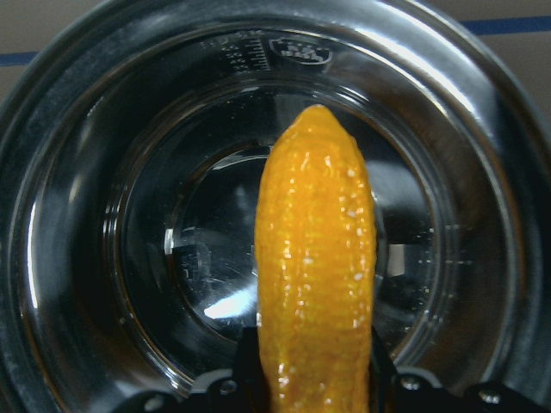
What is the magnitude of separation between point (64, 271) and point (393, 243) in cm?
17.4

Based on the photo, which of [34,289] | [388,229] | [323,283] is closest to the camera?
[323,283]

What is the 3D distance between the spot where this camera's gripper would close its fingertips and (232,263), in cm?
9.6

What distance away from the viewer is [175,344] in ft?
0.766

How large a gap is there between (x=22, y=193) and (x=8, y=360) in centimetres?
7.0

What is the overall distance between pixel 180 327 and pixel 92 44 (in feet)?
0.529

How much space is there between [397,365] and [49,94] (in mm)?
199

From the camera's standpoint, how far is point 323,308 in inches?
4.76

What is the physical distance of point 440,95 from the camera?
0.160 m

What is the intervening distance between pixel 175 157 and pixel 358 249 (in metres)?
0.143

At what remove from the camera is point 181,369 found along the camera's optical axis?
0.225 m

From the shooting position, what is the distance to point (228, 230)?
0.802ft

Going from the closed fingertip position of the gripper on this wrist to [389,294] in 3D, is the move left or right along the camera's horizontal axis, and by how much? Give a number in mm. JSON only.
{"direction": "right", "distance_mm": 51}

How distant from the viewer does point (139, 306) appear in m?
0.231

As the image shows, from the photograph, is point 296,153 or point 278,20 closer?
point 296,153

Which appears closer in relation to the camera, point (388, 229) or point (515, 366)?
point (515, 366)

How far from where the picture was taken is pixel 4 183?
0.162 m

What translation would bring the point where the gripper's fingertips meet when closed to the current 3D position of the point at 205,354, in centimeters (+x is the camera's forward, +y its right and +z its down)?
(7.5, -5.5, 2.9)

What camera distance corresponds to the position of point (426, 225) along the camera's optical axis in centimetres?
21.6

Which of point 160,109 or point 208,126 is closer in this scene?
point 160,109

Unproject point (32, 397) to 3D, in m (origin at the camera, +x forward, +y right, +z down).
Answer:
(0.165, -0.104, 0.081)

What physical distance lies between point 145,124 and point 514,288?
18.8 cm

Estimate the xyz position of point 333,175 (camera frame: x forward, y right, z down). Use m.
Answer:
(0.134, 0.018, -0.009)

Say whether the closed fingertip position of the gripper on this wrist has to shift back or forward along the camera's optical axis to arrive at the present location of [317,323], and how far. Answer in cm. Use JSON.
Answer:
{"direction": "back", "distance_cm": 4.0}

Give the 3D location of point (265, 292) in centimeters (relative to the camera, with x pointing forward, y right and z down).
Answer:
(12.6, -0.5, 2.8)

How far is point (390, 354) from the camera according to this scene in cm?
21.4

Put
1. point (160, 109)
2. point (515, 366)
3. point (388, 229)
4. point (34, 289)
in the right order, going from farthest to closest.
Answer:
point (388, 229) → point (160, 109) → point (34, 289) → point (515, 366)
